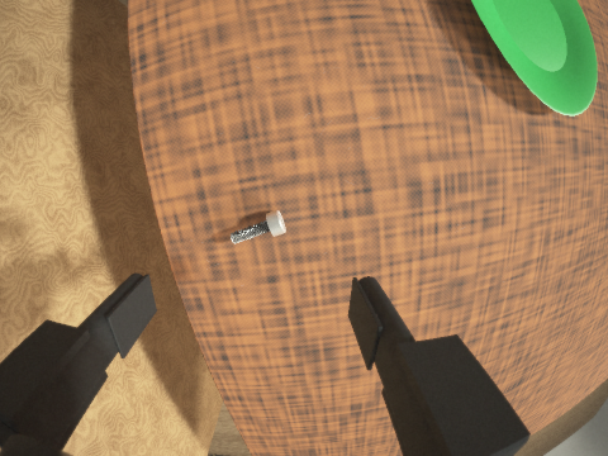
> How far are the point at <299, 237> and the point at <146, 293> from each other in cm? Format: JSON
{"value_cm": 10.5}
> Could you estimate how far the bolt located at <260, 228> is from the camera in cm? Format: JSON
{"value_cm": 16.6}
> Which one is less deep in the scene, the point at <77, 441> or the point at <575, 307>? Format: JSON
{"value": "point at <77, 441>"}
> What is the distance between the camera and the point at <10, 105> in cm? Format: JSON
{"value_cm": 14.0}
> Which is the more faraway one, the point at <241, 110> or the point at <299, 237>? Format: JSON
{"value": "point at <299, 237>"}
> What is the distance between the camera and the point at <66, 175> in cm? Format: JSON
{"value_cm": 23.8}
> What depth would a depth sensor at the camera report for the point at <146, 293> in cm? Format: JSON
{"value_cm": 9.6}
> distance the point at <10, 105> and the bolt located at <260, 228>
Answer in cm. Format: JSON
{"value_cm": 30.3}
